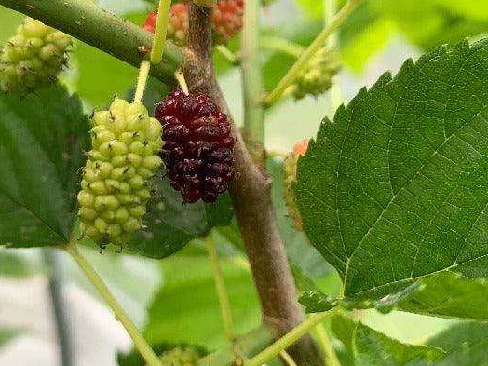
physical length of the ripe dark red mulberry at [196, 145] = 2cm
